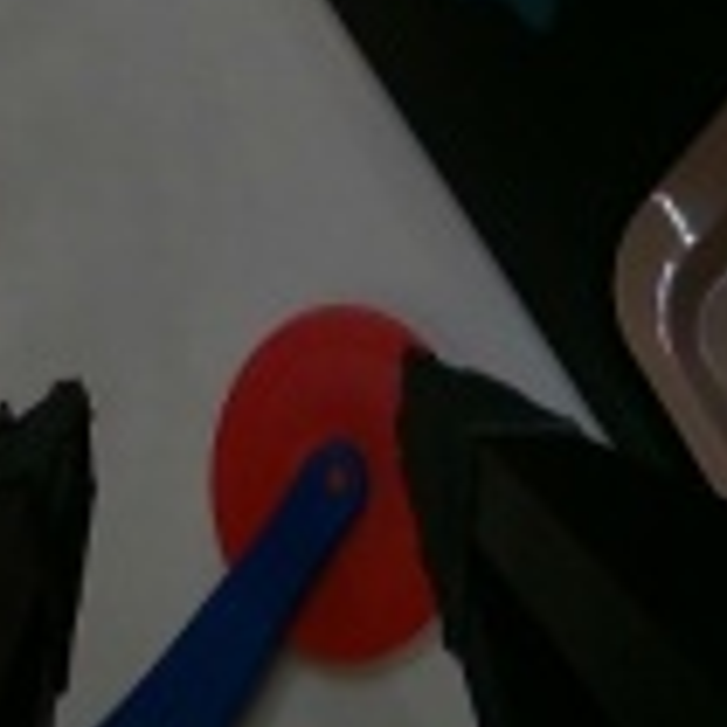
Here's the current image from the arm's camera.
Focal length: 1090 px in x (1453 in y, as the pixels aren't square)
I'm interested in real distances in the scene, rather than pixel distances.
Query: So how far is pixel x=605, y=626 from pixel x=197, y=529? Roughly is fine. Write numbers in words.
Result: fourteen centimetres
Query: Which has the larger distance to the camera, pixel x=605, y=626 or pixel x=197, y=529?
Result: pixel x=197, y=529
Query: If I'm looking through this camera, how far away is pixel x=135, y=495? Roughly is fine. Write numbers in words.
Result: twenty-three centimetres
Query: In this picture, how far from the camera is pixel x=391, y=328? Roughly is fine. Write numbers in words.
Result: twenty-three centimetres
